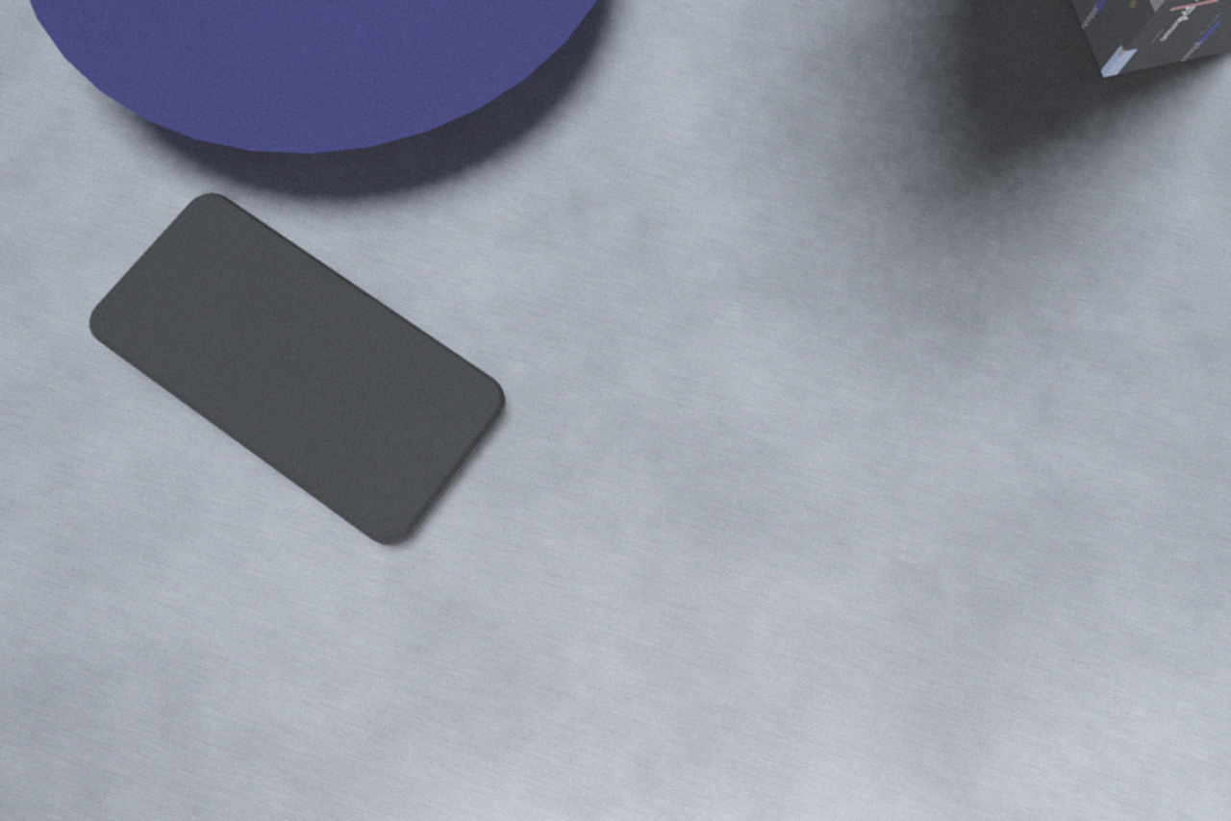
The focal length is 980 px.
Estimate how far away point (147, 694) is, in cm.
34.5
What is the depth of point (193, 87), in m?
0.395
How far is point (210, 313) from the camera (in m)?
0.376
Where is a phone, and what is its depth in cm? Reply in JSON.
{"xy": [300, 366], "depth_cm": 37.0}
